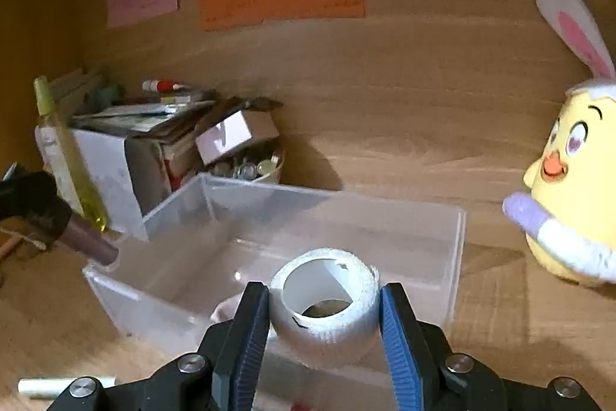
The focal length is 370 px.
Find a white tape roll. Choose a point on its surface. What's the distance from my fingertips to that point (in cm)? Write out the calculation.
Where the fingertips would meet: pixel (324, 305), depth ≈ 12.9 cm
White tape roll: pixel (326, 296), depth ≈ 13.5 cm
Forward = object depth - fingertip depth = 13.5 - 12.9 = 0.6 cm
Right of the fingertips ≈ 0.1 cm
Down from the fingertips ≈ -0.2 cm
Straight-line distance = √(forward² + right² + down²) = √(0.6² + 0.1² + (-0.2)²) = 0.6 cm
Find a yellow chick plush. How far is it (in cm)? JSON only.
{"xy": [596, 210], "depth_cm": 21.5}
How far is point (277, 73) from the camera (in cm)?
41.2
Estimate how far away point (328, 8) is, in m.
0.35
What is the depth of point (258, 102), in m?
0.40
